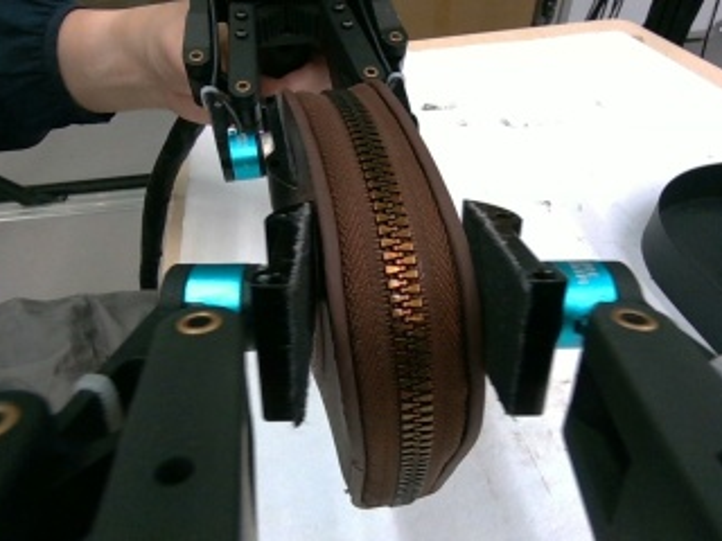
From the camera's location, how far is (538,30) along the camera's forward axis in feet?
2.01

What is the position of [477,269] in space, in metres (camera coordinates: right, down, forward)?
(0.023, 0.000, 0.099)

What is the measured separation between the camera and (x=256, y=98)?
6.76 inches

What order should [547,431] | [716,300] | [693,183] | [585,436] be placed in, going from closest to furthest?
[585,436]
[547,431]
[716,300]
[693,183]

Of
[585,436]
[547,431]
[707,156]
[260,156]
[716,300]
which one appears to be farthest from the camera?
[707,156]

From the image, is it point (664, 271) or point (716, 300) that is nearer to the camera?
point (716, 300)

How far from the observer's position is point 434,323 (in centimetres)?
9.3

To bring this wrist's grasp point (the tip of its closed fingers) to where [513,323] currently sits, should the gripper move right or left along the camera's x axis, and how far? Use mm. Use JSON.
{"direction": "right", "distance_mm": 20}

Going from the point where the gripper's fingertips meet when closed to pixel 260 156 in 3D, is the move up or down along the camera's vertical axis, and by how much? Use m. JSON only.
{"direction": "up", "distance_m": 0.048}

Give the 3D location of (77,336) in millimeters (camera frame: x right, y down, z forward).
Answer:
(-207, 49, 352)

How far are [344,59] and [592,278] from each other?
13.7 cm

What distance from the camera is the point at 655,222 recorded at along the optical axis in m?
0.30

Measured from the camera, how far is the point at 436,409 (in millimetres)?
97

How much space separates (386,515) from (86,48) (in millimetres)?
296

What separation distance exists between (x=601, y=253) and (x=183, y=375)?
0.31m

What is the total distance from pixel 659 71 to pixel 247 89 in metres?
0.51

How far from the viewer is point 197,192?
1.229 feet

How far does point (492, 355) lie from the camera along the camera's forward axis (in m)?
0.10

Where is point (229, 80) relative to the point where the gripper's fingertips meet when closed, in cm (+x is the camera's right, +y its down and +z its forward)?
(-5.3, -7.4, 6.1)

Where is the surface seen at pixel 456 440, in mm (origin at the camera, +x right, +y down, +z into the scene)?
(20, 36, 103)

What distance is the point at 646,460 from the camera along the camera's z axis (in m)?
0.06

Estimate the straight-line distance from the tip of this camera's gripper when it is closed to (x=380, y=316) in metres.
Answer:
0.02

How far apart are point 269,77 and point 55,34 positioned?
15.3cm

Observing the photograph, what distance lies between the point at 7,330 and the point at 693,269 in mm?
440

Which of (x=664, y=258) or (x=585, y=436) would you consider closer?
(x=585, y=436)

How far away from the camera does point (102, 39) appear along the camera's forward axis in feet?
0.90

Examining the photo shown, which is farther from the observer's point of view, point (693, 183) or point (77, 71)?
point (693, 183)
